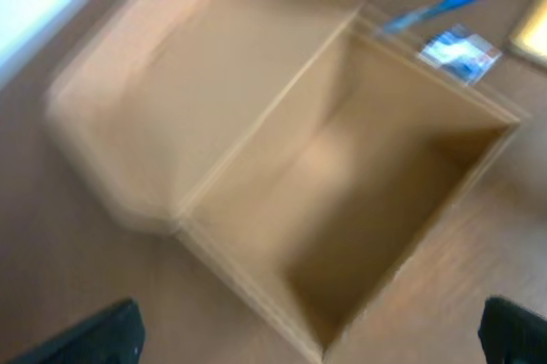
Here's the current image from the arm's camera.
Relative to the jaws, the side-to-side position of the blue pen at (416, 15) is 9.7 cm to the right.
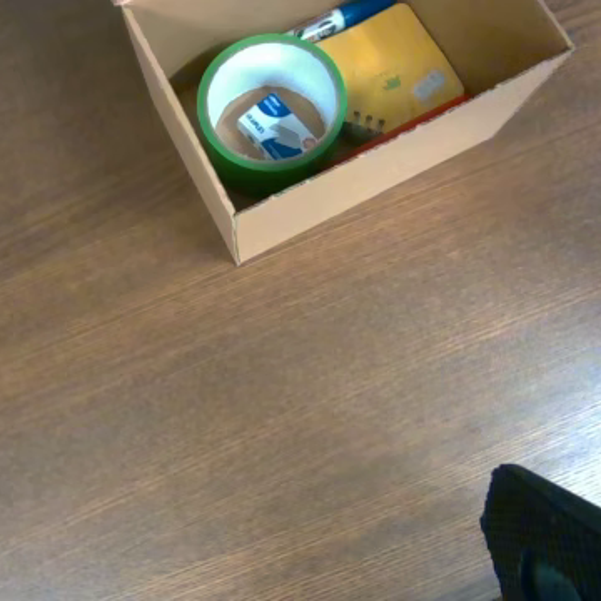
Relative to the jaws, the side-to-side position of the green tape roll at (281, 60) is 3.4 cm to the right.
